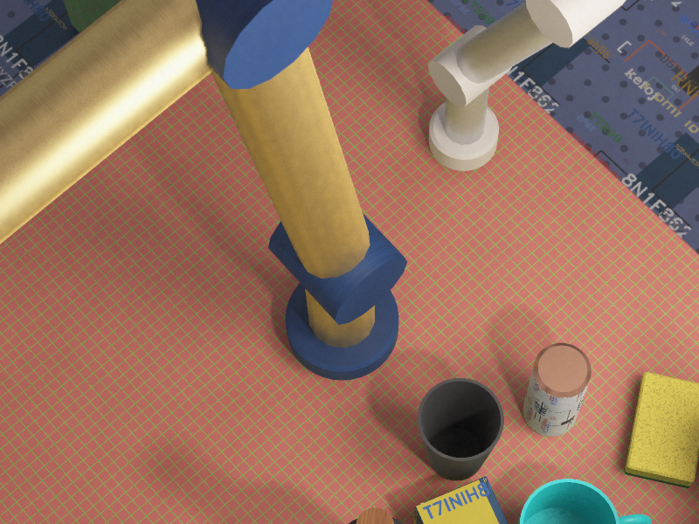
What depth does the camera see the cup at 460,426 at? 166cm
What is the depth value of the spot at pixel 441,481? 165cm
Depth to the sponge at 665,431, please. 164cm
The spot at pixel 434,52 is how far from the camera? 183cm
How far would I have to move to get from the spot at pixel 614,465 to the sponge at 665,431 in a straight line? 6cm
